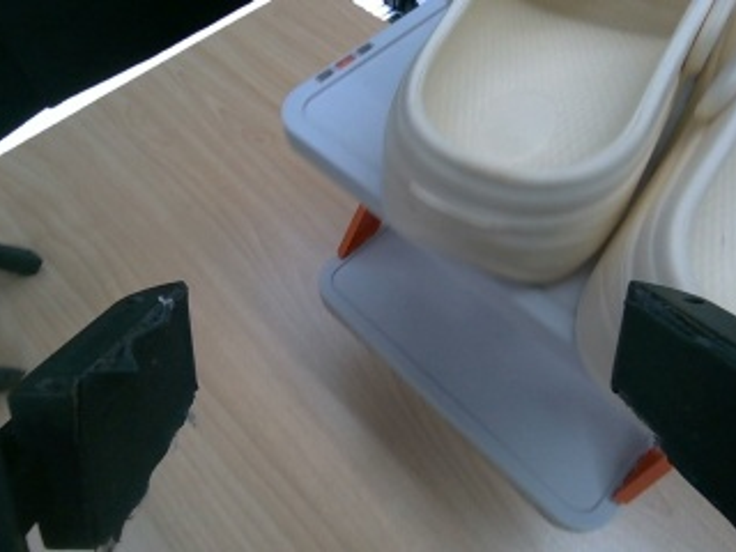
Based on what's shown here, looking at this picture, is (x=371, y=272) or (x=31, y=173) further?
(x=31, y=173)

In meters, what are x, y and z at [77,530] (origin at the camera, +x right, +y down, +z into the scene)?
(-0.036, 0.032, 0.061)

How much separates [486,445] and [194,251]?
10.16 inches

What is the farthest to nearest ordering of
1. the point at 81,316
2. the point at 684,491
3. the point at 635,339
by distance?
1. the point at 81,316
2. the point at 684,491
3. the point at 635,339

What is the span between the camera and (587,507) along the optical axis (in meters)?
0.290

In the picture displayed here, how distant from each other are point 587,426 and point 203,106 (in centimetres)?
41.9

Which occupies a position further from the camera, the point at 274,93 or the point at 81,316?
the point at 274,93

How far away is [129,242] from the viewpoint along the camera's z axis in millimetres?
400

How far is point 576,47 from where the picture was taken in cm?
22.2

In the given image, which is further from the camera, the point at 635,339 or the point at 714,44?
the point at 714,44

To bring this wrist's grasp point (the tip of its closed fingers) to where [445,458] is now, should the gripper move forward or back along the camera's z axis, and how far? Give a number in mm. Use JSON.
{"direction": "forward", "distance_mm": 200}

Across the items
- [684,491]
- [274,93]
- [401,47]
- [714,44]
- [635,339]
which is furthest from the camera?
[274,93]

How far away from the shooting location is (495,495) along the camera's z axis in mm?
302

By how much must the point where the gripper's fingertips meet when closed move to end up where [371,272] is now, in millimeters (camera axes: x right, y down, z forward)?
(-5, -9, 258)

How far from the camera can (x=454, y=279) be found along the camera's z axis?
0.366 m

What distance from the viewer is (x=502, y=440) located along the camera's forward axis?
12.25 inches

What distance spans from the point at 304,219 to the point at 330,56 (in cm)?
19.6

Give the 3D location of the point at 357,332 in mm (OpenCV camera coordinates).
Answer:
(-7, 40, 352)

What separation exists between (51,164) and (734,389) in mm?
517

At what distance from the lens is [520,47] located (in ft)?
0.727

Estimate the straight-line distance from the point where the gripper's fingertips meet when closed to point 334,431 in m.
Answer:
0.233

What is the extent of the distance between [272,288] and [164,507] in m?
0.160

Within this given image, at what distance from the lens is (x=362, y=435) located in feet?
1.055

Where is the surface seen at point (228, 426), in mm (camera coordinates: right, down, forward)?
(-92, 99, 328)

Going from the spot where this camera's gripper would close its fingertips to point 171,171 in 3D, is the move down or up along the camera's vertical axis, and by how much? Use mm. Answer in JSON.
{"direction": "up", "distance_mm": 98}

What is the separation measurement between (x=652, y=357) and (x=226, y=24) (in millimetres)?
562

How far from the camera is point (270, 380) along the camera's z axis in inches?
13.43
